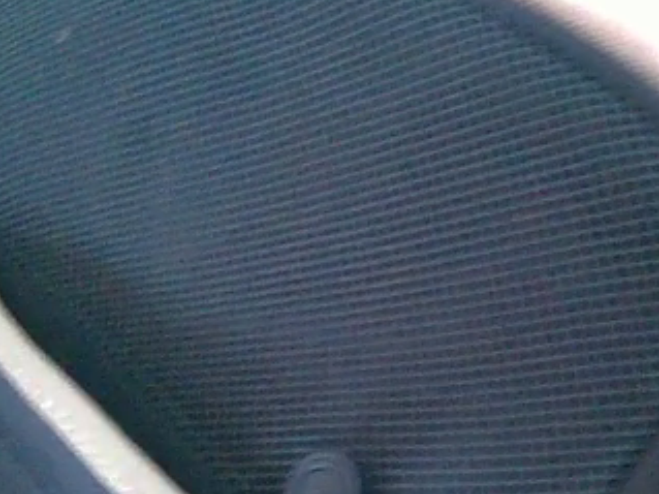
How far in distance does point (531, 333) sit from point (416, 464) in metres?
0.031

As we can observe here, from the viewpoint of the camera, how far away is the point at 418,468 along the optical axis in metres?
0.138

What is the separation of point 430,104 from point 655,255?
5.1 centimetres

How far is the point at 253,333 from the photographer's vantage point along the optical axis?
0.166 metres

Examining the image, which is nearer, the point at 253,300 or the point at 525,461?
the point at 525,461

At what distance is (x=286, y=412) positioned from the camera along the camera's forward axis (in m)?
0.157

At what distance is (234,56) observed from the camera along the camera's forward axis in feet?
0.596

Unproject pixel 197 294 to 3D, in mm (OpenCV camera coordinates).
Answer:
(-28, 10, 176)

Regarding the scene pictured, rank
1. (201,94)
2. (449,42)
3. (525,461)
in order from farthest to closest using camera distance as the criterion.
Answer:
(201,94) → (449,42) → (525,461)

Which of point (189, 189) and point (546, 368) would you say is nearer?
point (546, 368)

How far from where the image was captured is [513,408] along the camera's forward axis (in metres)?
0.130

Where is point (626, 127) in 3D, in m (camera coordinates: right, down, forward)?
(0.049, -0.020, 0.132)

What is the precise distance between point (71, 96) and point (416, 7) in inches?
3.73

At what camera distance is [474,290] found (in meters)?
0.140

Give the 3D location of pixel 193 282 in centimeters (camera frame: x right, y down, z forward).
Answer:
(-2.9, 0.8, 17.8)

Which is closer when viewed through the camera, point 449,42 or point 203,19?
point 449,42

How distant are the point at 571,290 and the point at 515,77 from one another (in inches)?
1.60

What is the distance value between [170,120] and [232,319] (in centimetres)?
4.9

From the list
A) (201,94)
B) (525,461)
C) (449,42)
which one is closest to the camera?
(525,461)

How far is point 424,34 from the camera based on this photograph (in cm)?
15.7

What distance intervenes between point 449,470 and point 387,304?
0.106 feet

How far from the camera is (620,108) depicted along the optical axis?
134mm

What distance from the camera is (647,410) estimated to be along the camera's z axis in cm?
11.7
